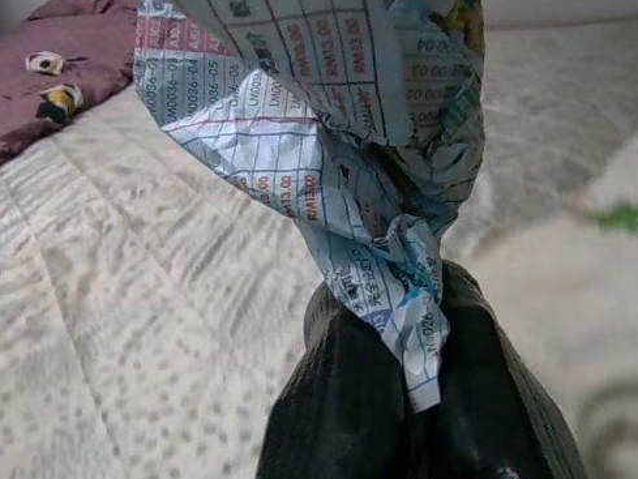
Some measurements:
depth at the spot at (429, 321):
6.4 cm
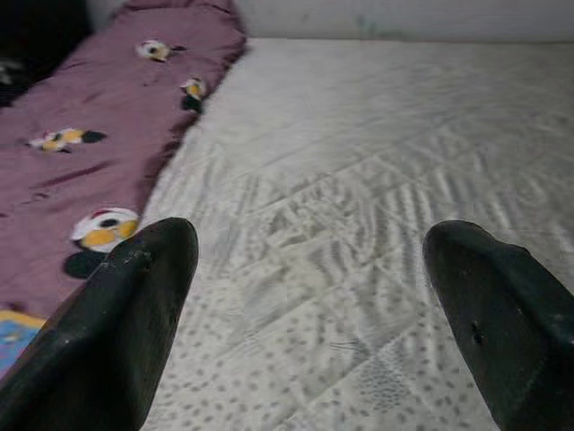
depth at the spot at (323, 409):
36.0 cm
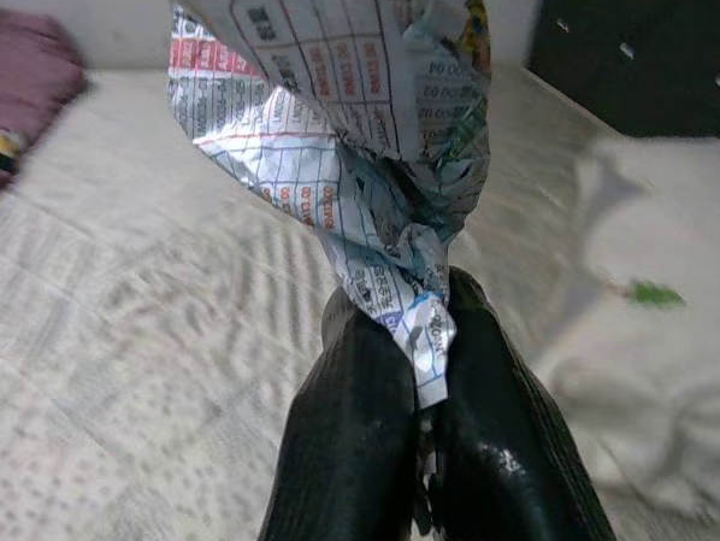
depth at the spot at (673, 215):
53.6 cm
